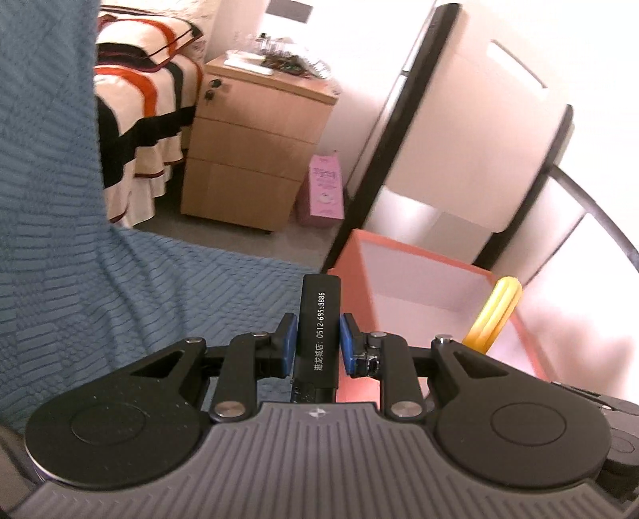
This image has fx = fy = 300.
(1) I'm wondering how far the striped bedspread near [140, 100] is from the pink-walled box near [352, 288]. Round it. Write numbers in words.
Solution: Twenty-three inches
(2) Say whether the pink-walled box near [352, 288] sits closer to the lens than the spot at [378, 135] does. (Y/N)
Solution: Y
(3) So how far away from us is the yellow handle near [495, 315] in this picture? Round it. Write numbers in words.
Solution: Six inches
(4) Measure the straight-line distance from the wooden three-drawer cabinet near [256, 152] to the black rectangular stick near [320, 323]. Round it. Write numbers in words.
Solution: Thirty-five inches
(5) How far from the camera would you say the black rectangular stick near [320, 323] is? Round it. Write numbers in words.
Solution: Six inches
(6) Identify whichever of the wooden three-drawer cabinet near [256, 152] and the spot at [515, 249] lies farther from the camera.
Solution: The wooden three-drawer cabinet near [256, 152]
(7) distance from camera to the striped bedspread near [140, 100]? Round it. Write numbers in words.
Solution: Twenty inches
